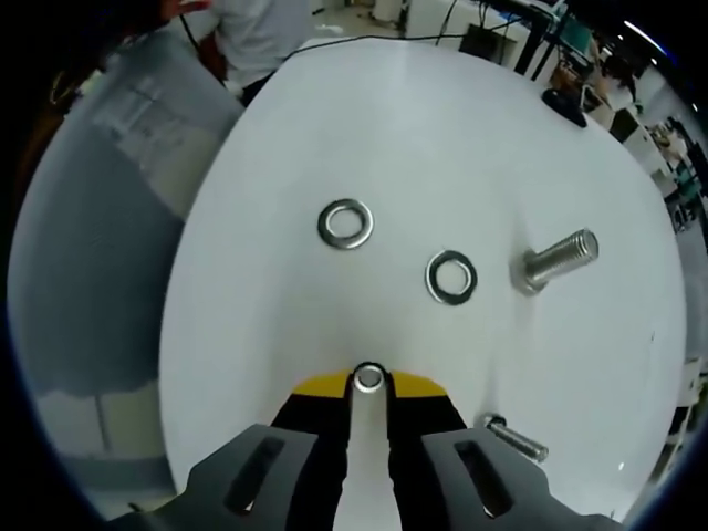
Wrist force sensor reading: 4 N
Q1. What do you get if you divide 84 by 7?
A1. Dividing 84 by 7 gives 12.

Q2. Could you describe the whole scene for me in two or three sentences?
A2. A gripper with black and yellow fingertips is holding a small metal ring over a white tabletop. Two flat metal rings and two silver bolts are spread out on the table. Around the edges, the wide-angle view shows a cluttered room with cables, furniture and equipment.

Q3. Is the surface at [495, 95] in front of the large bolt at [559, 258], as seen from the camera? Format: JSON
A3. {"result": false}

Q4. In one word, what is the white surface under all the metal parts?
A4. Table

Q5. distance from camera to the surface at [426, 354]? Give it in cm. Format: JSON
A5. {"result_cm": 12.7}

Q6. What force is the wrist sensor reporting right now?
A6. The wrist sensor is reporting 4 N.

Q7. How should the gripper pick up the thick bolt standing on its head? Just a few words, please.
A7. Grip the shaft firmly from both sides.

